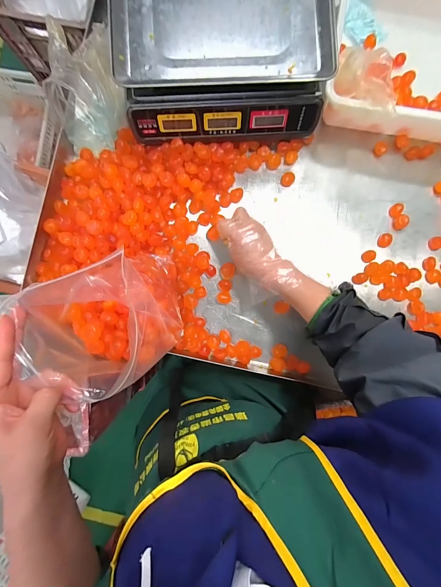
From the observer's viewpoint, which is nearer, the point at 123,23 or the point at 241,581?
the point at 241,581

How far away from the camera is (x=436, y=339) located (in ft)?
1.095

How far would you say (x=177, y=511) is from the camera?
0.236m

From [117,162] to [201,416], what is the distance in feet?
1.606

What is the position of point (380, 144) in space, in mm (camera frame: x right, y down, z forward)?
(312, -291, 535)

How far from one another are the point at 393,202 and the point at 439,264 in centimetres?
15.3

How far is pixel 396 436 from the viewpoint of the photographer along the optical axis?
25.0 centimetres

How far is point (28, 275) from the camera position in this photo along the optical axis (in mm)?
491

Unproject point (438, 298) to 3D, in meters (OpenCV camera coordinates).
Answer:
(0.439, 0.011, 0.552)

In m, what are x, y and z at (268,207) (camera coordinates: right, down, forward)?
(0.095, -0.171, 0.543)

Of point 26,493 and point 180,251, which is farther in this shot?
point 180,251

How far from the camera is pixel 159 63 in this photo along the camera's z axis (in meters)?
0.417

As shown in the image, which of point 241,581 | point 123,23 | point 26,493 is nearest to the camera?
point 241,581

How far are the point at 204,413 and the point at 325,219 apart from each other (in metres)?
0.435

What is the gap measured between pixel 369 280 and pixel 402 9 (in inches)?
22.46

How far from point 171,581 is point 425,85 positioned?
3.072 ft

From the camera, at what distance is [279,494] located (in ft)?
0.750

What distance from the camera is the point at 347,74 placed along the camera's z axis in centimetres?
42.2

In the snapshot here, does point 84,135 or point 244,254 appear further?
point 84,135

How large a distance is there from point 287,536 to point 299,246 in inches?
17.86

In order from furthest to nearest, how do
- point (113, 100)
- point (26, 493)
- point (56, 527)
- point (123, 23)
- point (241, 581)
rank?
point (113, 100) → point (123, 23) → point (56, 527) → point (26, 493) → point (241, 581)

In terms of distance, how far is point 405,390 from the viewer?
0.298 m

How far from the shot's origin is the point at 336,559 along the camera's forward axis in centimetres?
17.0
